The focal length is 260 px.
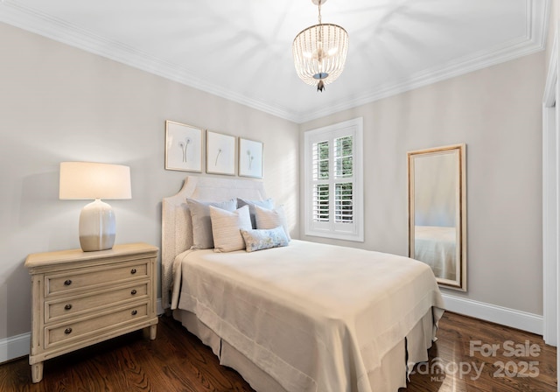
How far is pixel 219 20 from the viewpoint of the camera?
210 centimetres

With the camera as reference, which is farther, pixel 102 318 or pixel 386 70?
pixel 386 70

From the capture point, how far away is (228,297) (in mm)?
1757

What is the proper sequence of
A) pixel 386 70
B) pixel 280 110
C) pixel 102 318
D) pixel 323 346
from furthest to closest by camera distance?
pixel 280 110 → pixel 386 70 → pixel 102 318 → pixel 323 346

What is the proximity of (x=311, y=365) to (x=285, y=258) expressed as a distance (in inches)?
39.2

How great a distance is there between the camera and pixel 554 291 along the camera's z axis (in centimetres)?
209

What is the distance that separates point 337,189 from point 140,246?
2.65 meters

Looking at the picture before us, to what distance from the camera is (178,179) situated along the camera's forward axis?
113 inches

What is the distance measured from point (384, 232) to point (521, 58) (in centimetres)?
215

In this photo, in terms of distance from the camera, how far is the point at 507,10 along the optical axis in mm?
1980

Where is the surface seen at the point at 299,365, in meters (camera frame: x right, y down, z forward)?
(0.10, 0.83, 1.26)

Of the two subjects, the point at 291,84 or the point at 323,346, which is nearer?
the point at 323,346

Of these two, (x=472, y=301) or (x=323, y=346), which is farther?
(x=472, y=301)

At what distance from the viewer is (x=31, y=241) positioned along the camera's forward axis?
2.01 metres

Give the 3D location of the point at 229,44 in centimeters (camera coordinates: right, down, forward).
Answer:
(-47, -142, 242)

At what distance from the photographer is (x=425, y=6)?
1.94 meters

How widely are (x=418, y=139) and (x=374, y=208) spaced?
38.9 inches

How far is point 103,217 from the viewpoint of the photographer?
6.68 feet

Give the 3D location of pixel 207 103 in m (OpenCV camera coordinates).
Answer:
(-0.88, -1.13, 3.15)

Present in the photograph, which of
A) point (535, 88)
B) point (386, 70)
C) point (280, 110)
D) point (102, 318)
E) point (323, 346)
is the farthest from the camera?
point (280, 110)

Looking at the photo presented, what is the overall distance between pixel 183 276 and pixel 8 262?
1.24m

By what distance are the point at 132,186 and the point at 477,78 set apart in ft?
11.9

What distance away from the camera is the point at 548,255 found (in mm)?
2137
